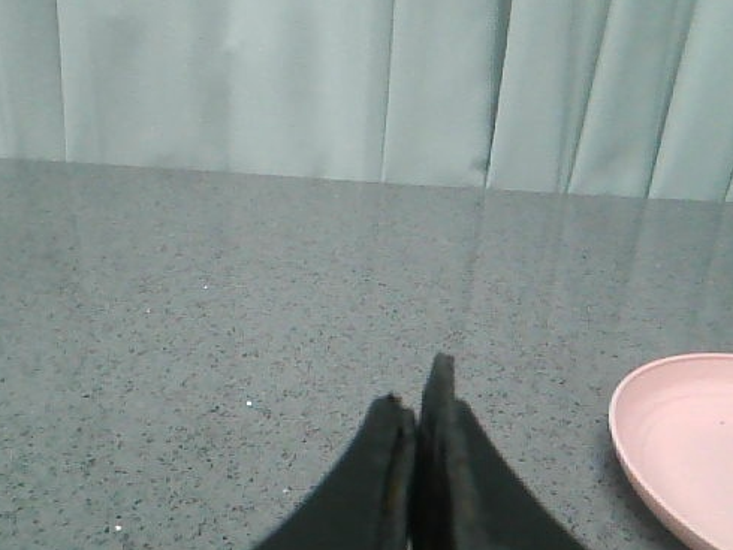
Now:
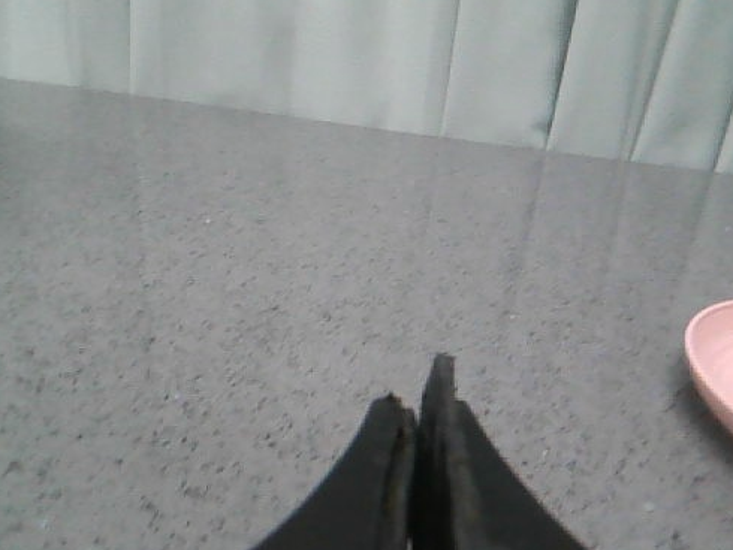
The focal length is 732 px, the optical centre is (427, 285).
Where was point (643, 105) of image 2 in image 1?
[577, 137]
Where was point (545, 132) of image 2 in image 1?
[483, 171]
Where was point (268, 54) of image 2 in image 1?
[204, 112]
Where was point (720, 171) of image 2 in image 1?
[653, 197]
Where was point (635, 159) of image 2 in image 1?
[571, 191]
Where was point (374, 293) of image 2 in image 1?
[315, 379]
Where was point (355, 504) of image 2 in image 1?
on the gripper
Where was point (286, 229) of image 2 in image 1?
[227, 311]
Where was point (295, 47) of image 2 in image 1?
[230, 103]
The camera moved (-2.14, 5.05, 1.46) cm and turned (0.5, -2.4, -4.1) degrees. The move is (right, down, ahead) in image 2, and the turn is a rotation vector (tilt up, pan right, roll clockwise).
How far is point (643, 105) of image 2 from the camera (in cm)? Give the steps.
In image 1: (577, 137)
Lens distortion: small
Corrected for the turn = (577, 137) rotated by (-0.5, 2.4, 4.1) degrees = (619, 154)
Shift in y = 154 - 105 = 49 px
Pixels from centre = 154 - 285 = -131 px
Depth = (focal length × move down - pixels from centre × move ahead) / shift = (732 × 5.05 - (-131) × 1.46) / 49 = (3696.6 - (-191.26)) / 49 = 3887.86 / 49 = 79.3 cm
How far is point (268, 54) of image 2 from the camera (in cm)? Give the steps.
In image 1: (204, 112)
Lens distortion: small
Corrected for the turn = (204, 112) rotated by (-0.5, 2.4, 4.1) degrees = (250, 106)
Shift in y = 106 - 54 = 52 px
Pixels from centre = 106 - 285 = -179 px
Depth = (focal length × move down - pixels from centre × move ahead) / shift = (732 × 5.05 - (-179) × 1.46) / 52 = (3696.6 - (-261.34)) / 52 = 3957.94 / 52 = 76.1 cm
